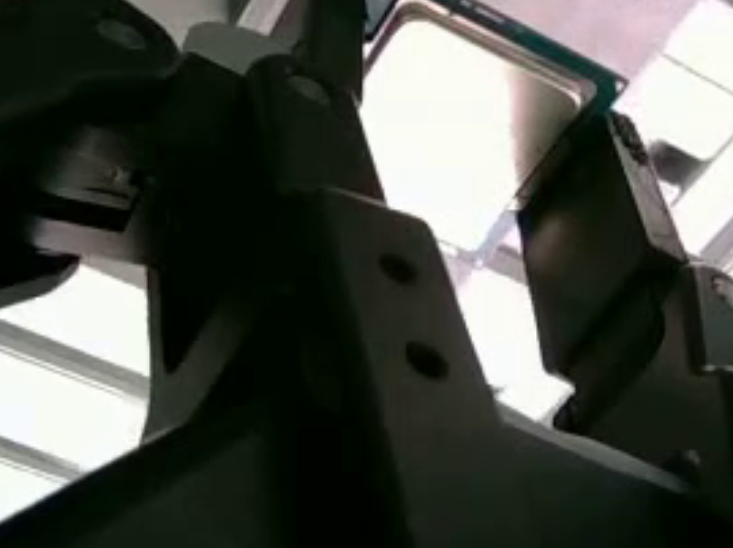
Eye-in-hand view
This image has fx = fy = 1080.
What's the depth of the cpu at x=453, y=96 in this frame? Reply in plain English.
Looks like 14.2cm.
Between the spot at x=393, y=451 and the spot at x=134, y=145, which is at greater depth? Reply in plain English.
Looks like the spot at x=134, y=145.
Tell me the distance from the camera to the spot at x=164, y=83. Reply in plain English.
It's 10.7cm away.
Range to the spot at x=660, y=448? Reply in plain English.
About 10.1cm.
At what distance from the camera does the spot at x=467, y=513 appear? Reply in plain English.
I'd estimate 7.1cm.
